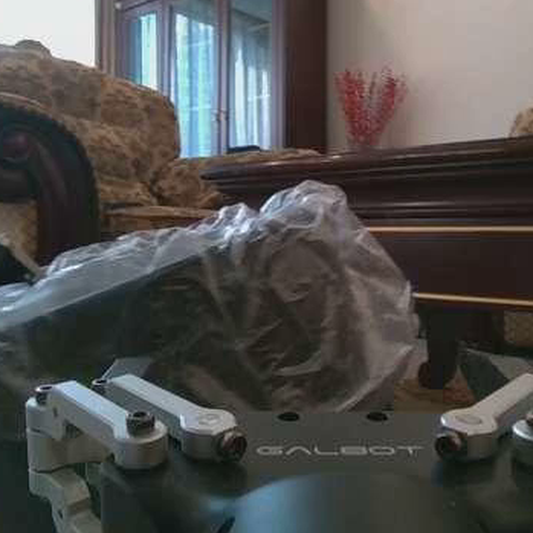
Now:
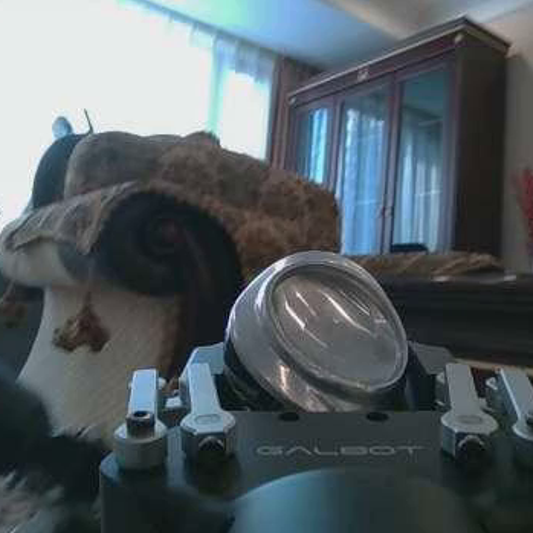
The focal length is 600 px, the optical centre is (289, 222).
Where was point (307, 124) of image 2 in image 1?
[136, 29]
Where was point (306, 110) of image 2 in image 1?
[134, 14]
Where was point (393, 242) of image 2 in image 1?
[229, 144]
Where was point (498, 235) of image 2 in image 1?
[324, 134]
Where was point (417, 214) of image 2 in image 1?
[251, 118]
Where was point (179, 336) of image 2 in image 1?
[41, 239]
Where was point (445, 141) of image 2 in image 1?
[273, 45]
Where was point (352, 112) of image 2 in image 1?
[180, 16]
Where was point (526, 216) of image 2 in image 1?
[347, 114]
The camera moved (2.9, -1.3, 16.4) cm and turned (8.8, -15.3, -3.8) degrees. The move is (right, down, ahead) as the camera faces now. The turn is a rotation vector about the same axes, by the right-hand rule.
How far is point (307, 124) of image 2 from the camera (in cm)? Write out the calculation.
Match in image 1: (136, 29)
Lens distortion: small
Without the rotation = (136, 29) rotated by (-8.8, 15.3, 3.8) degrees = (311, 127)
Parallax in x = 311 - 307 = 4 px, too small to triangulate
Depth ~ 420.7 cm
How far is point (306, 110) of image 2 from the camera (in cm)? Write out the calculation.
Match in image 1: (134, 14)
Lens distortion: small
Without the rotation = (134, 14) rotated by (-8.8, 15.3, 3.8) degrees = (311, 114)
Parallax in x = 311 - 306 = 5 px, too small to triangulate
Depth ~ 424.4 cm
